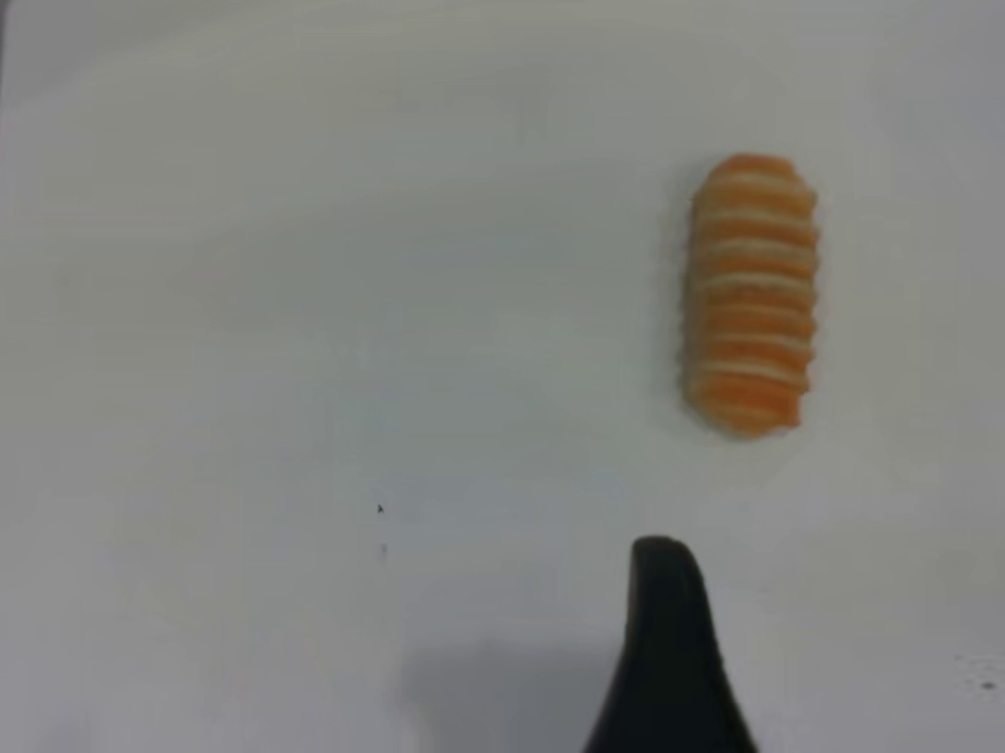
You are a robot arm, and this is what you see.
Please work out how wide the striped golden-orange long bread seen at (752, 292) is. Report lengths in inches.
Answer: roughly 2.5 inches
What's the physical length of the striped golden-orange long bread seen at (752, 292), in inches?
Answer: roughly 5.9 inches
